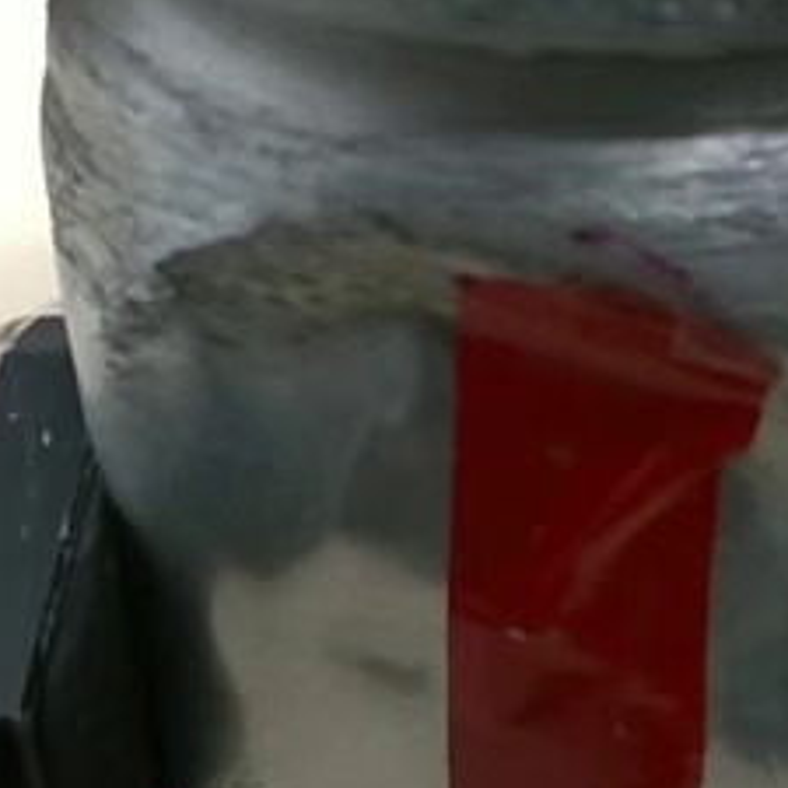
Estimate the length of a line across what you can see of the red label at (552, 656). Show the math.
Actual span ≈ 1.1 cm
Opposite edges: (451, 653), (707, 663)
Span in the image = √((707 − 451)² + (663 − 653)²) = 256 px
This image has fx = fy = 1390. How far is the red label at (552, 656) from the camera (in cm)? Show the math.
Depth = focal length × actual span ÷ span in the image = 1390 × 1.1 ÷ 256 = 6.0 cm
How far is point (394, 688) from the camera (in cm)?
6.3
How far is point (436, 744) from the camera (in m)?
0.064
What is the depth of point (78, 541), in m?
0.066
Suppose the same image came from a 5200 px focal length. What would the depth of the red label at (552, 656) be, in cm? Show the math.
Depth = focal length × actual span ÷ span in the image = 5200 × 1.1 ÷ 256 = 22.3 cm
